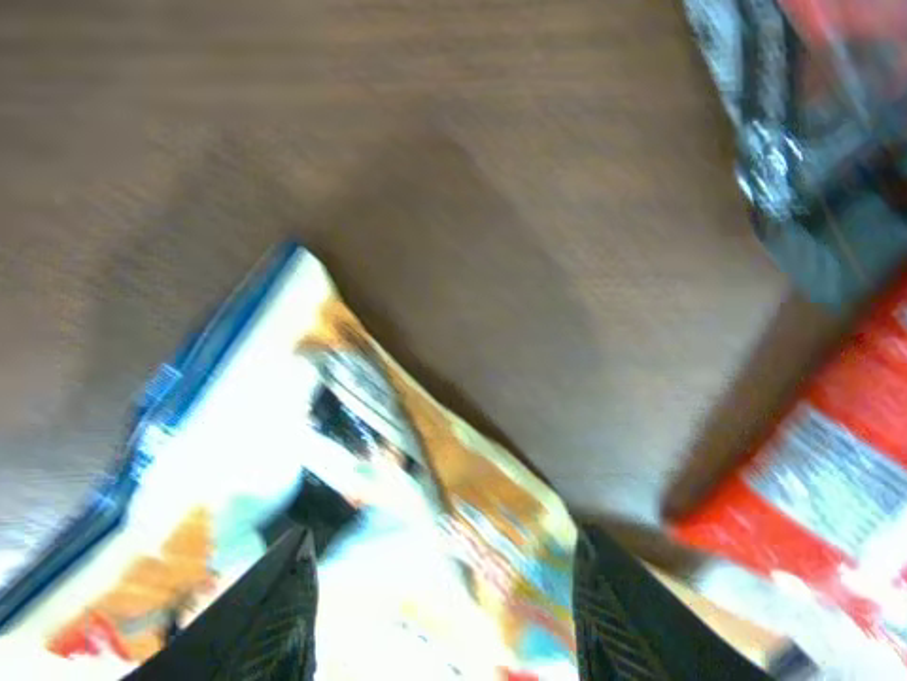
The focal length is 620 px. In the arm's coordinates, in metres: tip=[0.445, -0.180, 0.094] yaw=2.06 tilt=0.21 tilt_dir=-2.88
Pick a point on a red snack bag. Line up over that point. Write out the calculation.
Red snack bag: at (887, 502)
Spot straight below the gripper: (432, 370)
Gap right in the image ≈ 0.135 m
Gap up in the image ≈ -0.033 m
Image right, in the arm's axes = (cos(yaw), sin(yaw)) = (cos(2.06), sin(2.06)) = (-0.470, 0.883)
Image up, in the arm's axes = (-sin(yaw), cos(yaw)) = (-0.883, -0.470)
Move = gap right × image right + gap up × image up = 0.135 × (-0.470, 0.883) + (-0.033) × (-0.883, -0.470) = (-0.034, 0.135) m
Target = tip + move = (0.445, -0.180) + (-0.034, 0.135) = (0.411, -0.045) m
Length of the move = √((-0.034)² + 0.135²) = 0.139 m
Lined up before the move (within 0.02 m)? 0.139 ≥ 0.02, so no
